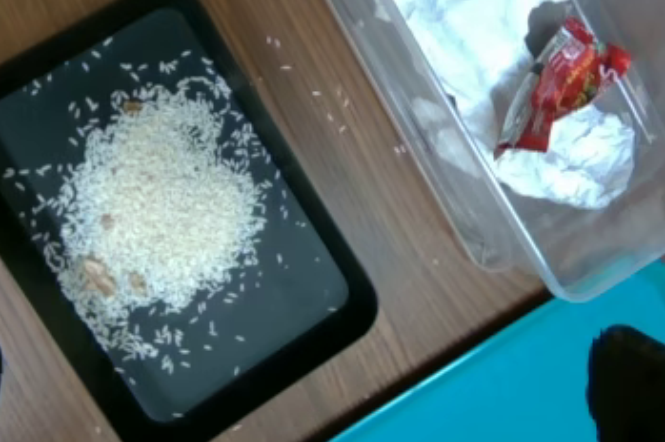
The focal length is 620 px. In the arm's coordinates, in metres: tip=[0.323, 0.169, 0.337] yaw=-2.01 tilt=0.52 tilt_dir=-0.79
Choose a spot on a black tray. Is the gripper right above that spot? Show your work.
Black tray: pixel (0, 126)
Spot straight below the gripper: (201, 196)
Offset right in the image ≈ -0.132 m
Offset up in the image ≈ 0.046 m
Image right, in the arm's axes = (cos(yaw), sin(yaw)) = (cos(-2.01), sin(-2.01)) = (-0.425, -0.905)
Image up, in the arm's axes = (-sin(yaw), cos(yaw)) = (0.905, -0.425)
Move = offset right × image right + offset up × image up = -0.132 × (-0.425, -0.905) + 0.046 × (0.905, -0.425) = (0.098, 0.100) m
Target = tip + move = (0.323, 0.169) + (0.098, 0.100) = (0.421, 0.269) m
Length of the move = √(0.098² + 0.100²) = 0.140 m
Lined up (within 0.02 m)? 0.140 ≥ 0.02, so no
